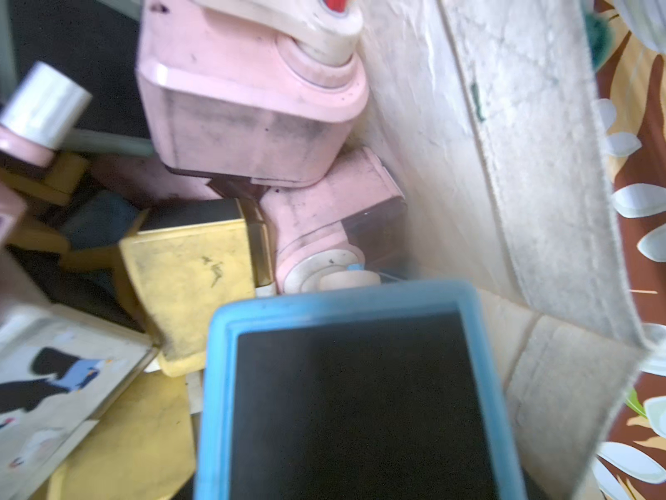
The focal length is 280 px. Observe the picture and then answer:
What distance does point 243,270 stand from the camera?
139mm

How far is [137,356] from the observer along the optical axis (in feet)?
0.421

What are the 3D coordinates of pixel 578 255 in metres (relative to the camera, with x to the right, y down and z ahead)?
(0.063, 0.001, 0.066)

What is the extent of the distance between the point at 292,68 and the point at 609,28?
41.8cm

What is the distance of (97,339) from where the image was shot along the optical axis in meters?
0.112

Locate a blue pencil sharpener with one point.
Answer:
[349,390]

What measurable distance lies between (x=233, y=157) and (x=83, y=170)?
0.089 meters

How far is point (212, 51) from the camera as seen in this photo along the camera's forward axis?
0.096m

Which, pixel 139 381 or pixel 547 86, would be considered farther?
pixel 139 381

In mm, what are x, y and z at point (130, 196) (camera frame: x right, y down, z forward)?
(-113, -28, 168)

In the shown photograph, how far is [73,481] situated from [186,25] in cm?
17.3

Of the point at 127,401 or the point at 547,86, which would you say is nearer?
the point at 547,86

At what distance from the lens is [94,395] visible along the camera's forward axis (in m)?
0.121

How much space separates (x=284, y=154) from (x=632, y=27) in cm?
42.6

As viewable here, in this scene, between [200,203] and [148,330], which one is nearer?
[148,330]

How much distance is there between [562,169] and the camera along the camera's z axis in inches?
2.53

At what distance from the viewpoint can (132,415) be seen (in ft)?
0.480

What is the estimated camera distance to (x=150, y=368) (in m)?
0.144
